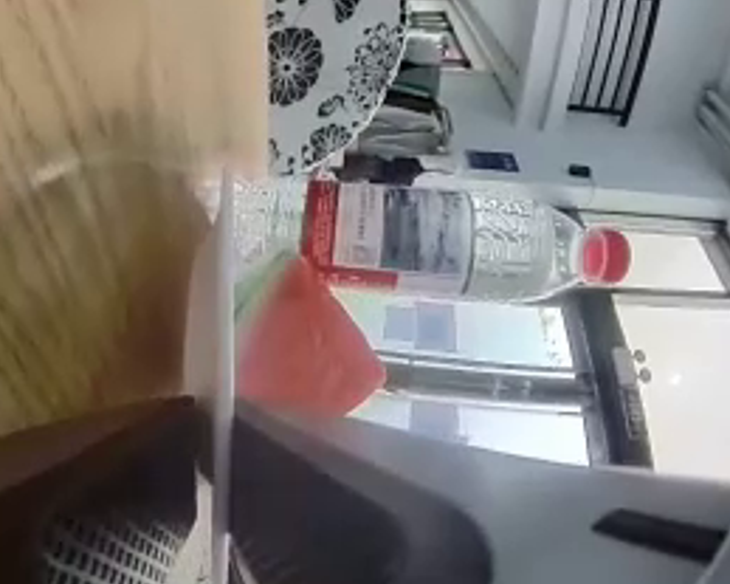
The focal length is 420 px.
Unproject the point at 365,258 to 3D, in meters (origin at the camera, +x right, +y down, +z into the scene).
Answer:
(0.000, -0.017, 0.221)

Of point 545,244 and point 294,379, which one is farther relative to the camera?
point 545,244

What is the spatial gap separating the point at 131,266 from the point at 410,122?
11.370 ft

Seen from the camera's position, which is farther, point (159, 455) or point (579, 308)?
point (579, 308)

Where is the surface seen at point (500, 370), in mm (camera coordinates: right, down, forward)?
(865, 508, 2893)

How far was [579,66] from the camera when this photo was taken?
3794 millimetres

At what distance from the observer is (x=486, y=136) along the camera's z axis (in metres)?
3.822

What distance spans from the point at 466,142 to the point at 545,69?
105.4 centimetres

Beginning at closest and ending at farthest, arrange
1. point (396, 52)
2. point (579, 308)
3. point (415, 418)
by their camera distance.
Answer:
point (396, 52) → point (415, 418) → point (579, 308)

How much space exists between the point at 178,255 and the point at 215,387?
6.1cm

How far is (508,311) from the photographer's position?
10.321ft

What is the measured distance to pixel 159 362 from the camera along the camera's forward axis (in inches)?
5.49

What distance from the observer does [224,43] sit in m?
0.155

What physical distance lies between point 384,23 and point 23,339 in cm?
51.9

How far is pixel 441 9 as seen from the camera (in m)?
5.126

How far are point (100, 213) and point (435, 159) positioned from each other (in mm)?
3717

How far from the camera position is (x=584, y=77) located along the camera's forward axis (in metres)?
3.880

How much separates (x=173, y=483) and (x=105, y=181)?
0.080 meters

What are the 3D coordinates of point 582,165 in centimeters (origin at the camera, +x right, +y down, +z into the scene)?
(191.0, -99.2, 364.3)

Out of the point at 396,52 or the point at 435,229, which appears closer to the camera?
the point at 435,229

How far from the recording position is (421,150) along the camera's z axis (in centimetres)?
337.9

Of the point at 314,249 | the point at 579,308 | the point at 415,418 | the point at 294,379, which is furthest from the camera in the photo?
the point at 579,308

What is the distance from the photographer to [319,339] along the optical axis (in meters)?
0.150
